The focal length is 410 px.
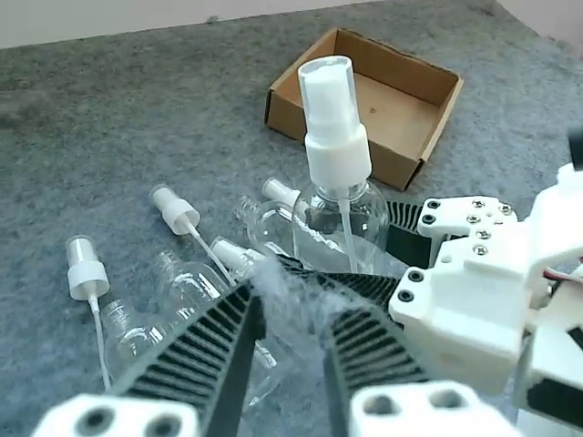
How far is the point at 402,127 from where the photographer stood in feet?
1.369

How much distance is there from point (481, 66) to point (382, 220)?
426mm

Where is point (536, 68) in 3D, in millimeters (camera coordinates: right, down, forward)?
(313, -190, 524)

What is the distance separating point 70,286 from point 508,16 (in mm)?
667

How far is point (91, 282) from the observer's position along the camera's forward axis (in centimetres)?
25.8

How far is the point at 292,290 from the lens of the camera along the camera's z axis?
0.118m

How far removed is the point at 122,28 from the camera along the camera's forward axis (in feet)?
1.487

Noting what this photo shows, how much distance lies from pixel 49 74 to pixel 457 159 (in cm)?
40.3

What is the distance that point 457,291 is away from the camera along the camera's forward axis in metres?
0.137

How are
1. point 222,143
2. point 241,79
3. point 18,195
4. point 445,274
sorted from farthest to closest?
1. point 241,79
2. point 222,143
3. point 18,195
4. point 445,274

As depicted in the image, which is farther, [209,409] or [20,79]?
[20,79]

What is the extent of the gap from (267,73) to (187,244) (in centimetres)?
23.1

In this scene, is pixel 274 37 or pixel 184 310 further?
pixel 274 37

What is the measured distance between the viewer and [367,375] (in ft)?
0.288

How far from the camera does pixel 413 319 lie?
135 mm

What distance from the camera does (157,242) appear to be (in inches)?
11.89

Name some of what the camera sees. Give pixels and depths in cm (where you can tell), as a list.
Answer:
- upright clear bottle [339,223]
- cardboard box [283,101]: 36.3 cm

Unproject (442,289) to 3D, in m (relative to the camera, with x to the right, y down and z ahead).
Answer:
(0.051, 0.024, 0.139)
